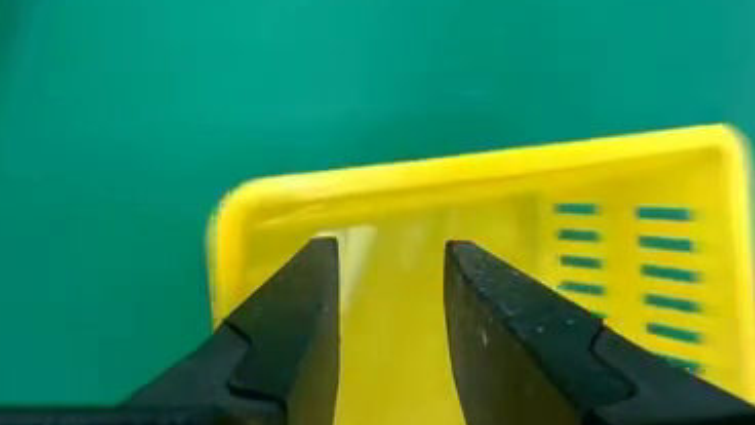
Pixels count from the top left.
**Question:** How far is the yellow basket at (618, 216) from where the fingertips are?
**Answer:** 0.078 meters

